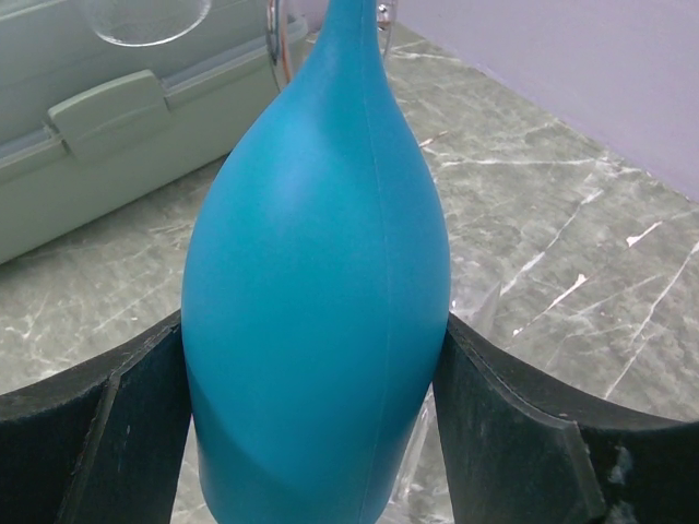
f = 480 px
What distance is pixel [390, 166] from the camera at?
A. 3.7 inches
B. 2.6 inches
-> A
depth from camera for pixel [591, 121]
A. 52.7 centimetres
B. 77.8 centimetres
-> A
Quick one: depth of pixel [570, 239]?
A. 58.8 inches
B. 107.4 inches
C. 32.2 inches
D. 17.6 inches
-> D
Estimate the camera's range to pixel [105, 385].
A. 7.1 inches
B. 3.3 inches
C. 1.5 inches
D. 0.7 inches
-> B
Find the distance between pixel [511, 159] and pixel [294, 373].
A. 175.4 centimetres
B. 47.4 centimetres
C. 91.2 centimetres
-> B
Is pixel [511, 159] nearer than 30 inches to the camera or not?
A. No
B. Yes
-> B
